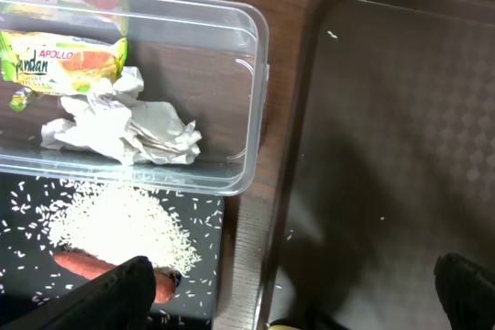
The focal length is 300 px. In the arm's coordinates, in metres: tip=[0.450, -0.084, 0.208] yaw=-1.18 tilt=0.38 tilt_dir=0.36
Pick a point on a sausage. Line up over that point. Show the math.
Sausage: at (82, 264)
Spot straight below the gripper: (289, 182)
Gap right in the picture ≈ -0.217 m
Gap up in the picture ≈ -0.090 m
Picture right, in the arm's axes = (cos(yaw), sin(yaw)) = (cos(-1.18), sin(-1.18)) = (0.381, -0.925)
Picture up, in the arm's axes = (-sin(yaw), cos(yaw)) = (0.925, 0.381)
Move = gap right × picture right + gap up × picture up = -0.217 × (0.381, -0.925) + (-0.090) × (0.925, 0.381) = (-0.166, 0.166) m
Target = tip + move = (0.450, -0.084) + (-0.166, 0.166) = (0.284, 0.082) m
Distance to move = √((-0.166)² + 0.166²) = 0.235 m
Lined up before moving (within 0.02 m)? 0.235 ≥ 0.02, so no
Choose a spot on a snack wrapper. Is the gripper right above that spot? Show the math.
Snack wrapper: at (55, 63)
Spot straight below the gripper: (289, 182)
Gap right in the picture ≈ -0.222 m
Gap up in the picture ≈ 0.112 m
Picture right, in the arm's axes = (cos(yaw), sin(yaw)) = (cos(-1.18), sin(-1.18)) = (0.381, -0.925)
Picture up, in the arm's axes = (-sin(yaw), cos(yaw)) = (0.925, 0.381)
Move = gap right × picture right + gap up × picture up = -0.222 × (0.381, -0.925) + 0.112 × (0.925, 0.381) = (0.019, 0.248) m
Target = tip + move = (0.450, -0.084) + (0.019, 0.248) = (0.469, 0.164) m
Distance to move = √(0.019² + 0.248²) = 0.249 m
Lined up (within 0.02 m)? 0.249 ≥ 0.02, so no
